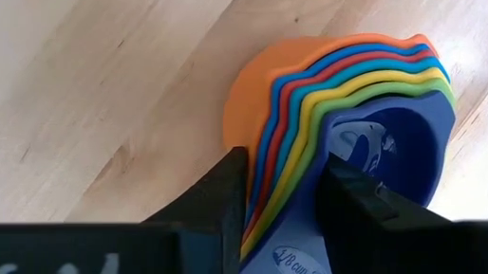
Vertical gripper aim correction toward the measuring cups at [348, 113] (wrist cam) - Up.
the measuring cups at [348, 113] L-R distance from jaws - Right: 16 millimetres.
